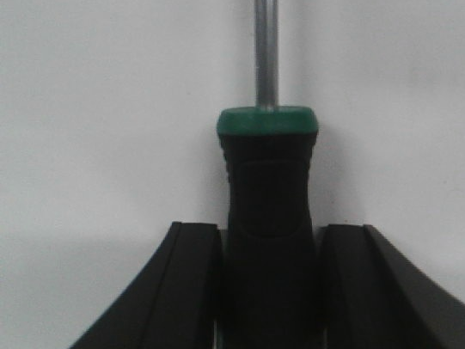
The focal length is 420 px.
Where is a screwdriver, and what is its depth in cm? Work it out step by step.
Location: (270, 319)
Endpoints: (225, 157), (311, 156)
Size in pixels = √((311 − 225)² + (157 − 156)²) = 86 px
Real size ≈ 2.1 cm
Distance = focal length × real size ÷ size in pixels = 420 × 2.1 ÷ 86 = 10.3 cm
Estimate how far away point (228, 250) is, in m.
0.102
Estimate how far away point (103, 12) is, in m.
0.125
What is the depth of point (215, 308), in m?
0.095
